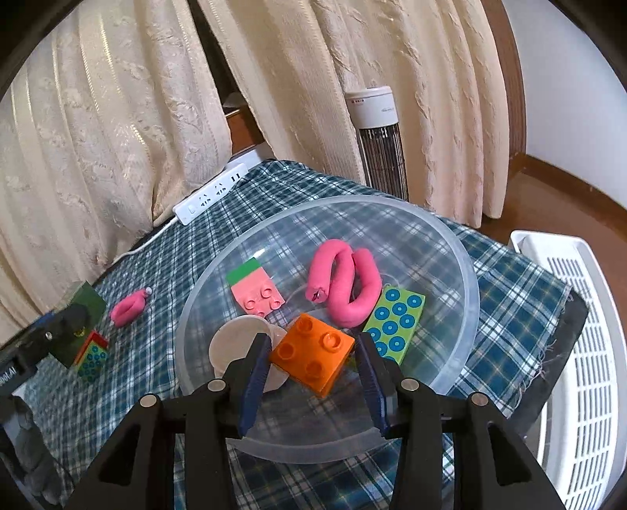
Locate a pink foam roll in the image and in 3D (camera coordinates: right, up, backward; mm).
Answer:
[345,283], at (21, -5, -168)

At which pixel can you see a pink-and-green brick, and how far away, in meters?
(254, 290), 0.182 meters

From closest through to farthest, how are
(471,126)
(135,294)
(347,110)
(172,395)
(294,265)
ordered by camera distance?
(172,395), (294,265), (135,294), (347,110), (471,126)

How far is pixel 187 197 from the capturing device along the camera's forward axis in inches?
17.25

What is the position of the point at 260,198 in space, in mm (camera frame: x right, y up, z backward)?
(-93, 133, -390)

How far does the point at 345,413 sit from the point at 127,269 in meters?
0.533

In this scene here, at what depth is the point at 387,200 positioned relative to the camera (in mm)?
205

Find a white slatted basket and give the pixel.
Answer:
[597,353]

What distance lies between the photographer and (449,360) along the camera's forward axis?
9.8 cm

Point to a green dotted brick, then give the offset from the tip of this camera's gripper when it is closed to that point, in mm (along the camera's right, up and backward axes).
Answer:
(395, 322), offset (49, 8, -12)

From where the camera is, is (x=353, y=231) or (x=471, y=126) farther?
(x=471, y=126)

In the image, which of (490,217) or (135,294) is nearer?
(135,294)

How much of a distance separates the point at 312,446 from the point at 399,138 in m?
0.656

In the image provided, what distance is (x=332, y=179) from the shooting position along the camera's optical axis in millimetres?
353

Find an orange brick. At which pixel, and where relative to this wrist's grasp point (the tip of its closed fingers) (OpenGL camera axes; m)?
(313, 353), offset (-0.002, 0.001, 0.020)

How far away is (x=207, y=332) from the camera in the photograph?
199 millimetres

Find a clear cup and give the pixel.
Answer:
(235, 341)

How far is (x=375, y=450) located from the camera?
10.2 cm

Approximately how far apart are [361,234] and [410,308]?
11.2 centimetres

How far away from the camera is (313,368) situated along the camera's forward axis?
105 millimetres

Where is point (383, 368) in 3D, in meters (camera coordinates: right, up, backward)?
(0.026, -0.035, -0.084)

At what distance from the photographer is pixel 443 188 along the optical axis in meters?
0.864

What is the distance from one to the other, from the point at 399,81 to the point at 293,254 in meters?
0.714
